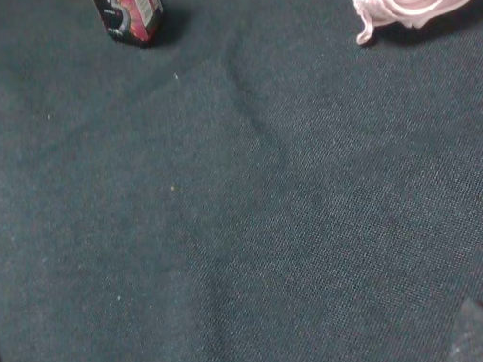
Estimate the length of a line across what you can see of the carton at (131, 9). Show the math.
Actual size ≈ 5.5 cm
Endpoints: (97, 9), (162, 9)
Apparent size = 162 − 97 = 65 px
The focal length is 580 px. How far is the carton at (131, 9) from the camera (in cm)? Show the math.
Depth = focal length × actual size ÷ apparent size = 580 × 5.5 ÷ 65 = 49.1 cm
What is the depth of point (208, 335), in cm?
36.5
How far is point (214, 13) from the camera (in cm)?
50.2
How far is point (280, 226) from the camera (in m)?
0.393
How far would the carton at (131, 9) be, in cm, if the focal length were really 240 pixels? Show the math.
Depth = focal length × actual size ÷ apparent size = 240 × 5.5 ÷ 65 = 20.3 cm
